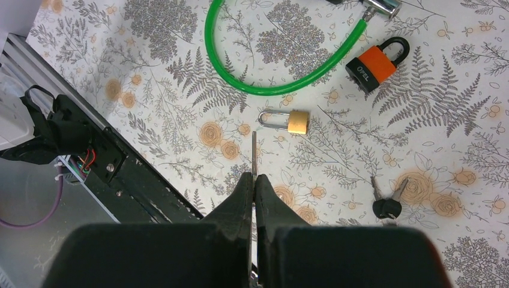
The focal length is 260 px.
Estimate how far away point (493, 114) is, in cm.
29.3
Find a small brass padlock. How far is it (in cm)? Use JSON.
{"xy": [298, 116], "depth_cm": 35.2}
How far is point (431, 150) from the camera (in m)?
0.31
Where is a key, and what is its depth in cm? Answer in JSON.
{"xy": [391, 209], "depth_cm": 32.3}
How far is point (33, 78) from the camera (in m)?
0.54
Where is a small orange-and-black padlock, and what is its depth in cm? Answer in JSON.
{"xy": [370, 68], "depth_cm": 31.1}
